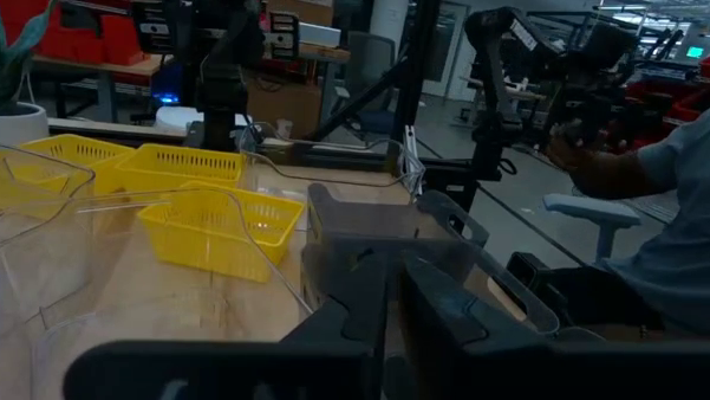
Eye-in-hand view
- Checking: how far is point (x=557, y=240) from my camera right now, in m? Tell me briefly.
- Point (x=557, y=240) is at a depth of 2.535 m.
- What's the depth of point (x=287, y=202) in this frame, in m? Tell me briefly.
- From the lens, point (x=287, y=202) is about 0.517 m away.
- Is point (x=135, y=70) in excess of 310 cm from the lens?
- No.
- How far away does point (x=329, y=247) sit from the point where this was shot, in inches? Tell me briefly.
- From where the picture was taken, point (x=329, y=247) is about 14.8 in away.
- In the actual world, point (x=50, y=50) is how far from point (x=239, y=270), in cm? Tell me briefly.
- Taking depth into account, point (x=50, y=50) and point (x=239, y=270) are 174.4 cm apart.
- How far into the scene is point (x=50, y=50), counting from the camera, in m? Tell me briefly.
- Looking through the camera, point (x=50, y=50) is about 1.578 m away.
